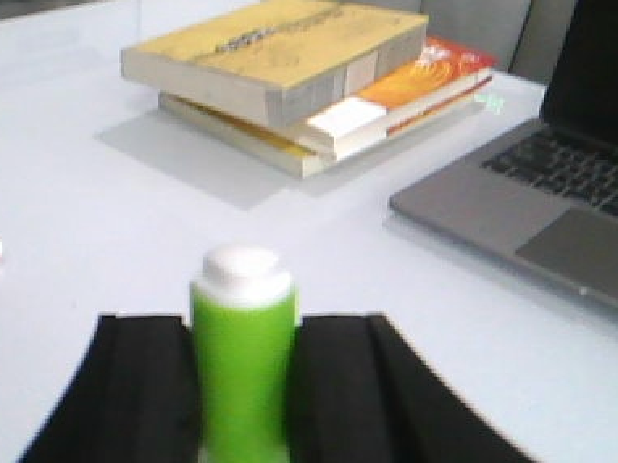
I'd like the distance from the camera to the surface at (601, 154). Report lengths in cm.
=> 59.1 centimeters.
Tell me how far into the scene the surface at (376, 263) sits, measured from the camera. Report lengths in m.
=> 0.457 meters.
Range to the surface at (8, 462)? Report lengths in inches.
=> 12.3 inches.
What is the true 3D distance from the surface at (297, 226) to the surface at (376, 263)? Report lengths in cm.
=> 5.6 centimeters.
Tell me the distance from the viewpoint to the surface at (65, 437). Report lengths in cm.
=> 8.9 centimeters.
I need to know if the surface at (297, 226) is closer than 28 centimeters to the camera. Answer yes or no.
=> No.
